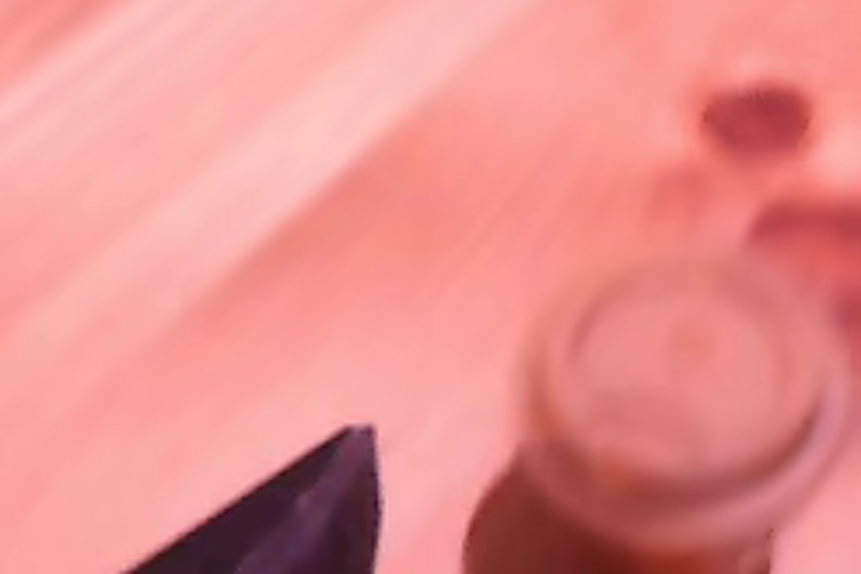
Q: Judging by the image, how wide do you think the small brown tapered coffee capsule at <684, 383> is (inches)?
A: 1.1
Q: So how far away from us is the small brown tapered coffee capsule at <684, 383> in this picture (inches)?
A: 5.7
